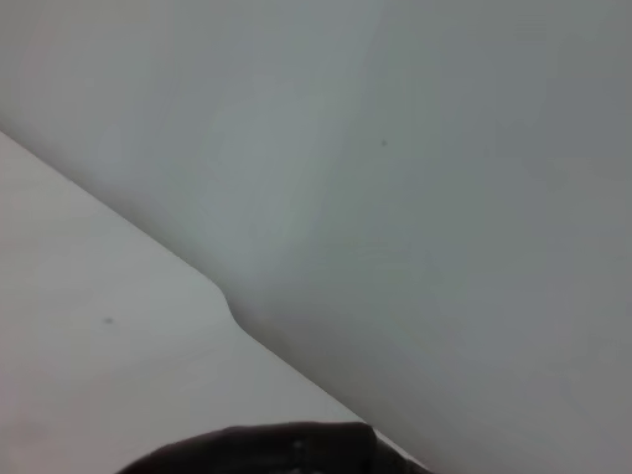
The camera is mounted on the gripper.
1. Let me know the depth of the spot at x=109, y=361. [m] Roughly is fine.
0.44
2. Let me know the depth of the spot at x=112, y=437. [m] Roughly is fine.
0.39
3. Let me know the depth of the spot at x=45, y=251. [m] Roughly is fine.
0.52
